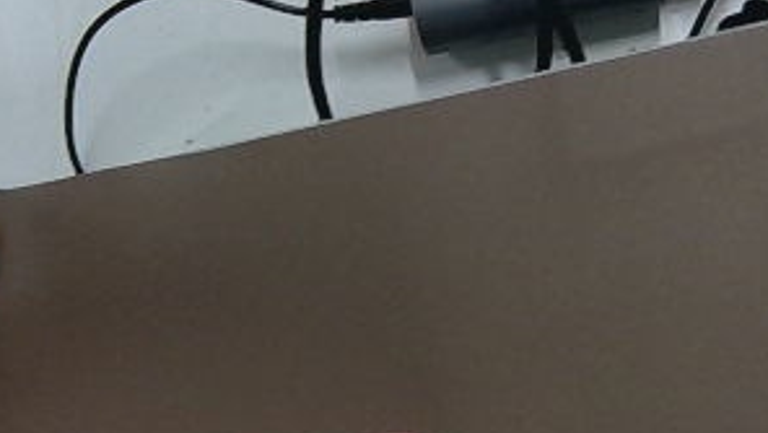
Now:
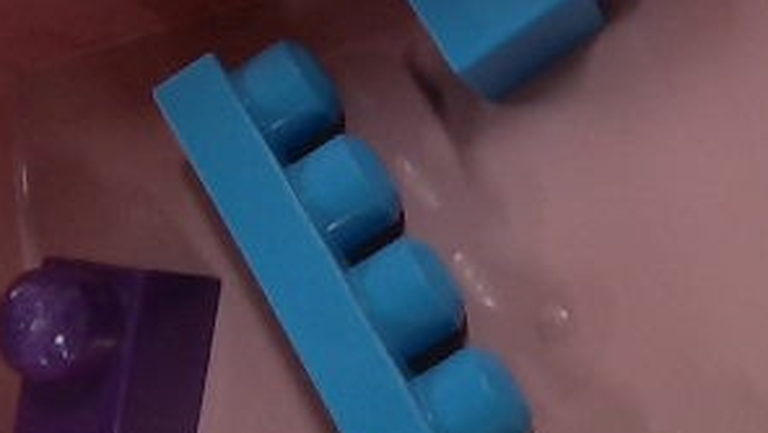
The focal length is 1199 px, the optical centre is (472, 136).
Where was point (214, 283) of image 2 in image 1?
out of view
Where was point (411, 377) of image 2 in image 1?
out of view
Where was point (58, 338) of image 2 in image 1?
out of view
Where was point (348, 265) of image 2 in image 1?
out of view
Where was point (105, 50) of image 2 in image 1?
out of view
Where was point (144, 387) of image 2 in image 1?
out of view
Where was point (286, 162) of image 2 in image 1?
out of view
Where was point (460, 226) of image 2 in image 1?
out of view
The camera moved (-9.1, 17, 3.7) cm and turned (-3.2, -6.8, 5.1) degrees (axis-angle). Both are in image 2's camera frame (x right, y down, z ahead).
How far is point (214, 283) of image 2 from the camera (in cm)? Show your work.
Match in image 1: out of view, so can't triangulate
Depth ≈ 33.2 cm
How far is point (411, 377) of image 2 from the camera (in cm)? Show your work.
Match in image 1: out of view, so can't triangulate
Depth ≈ 29.1 cm
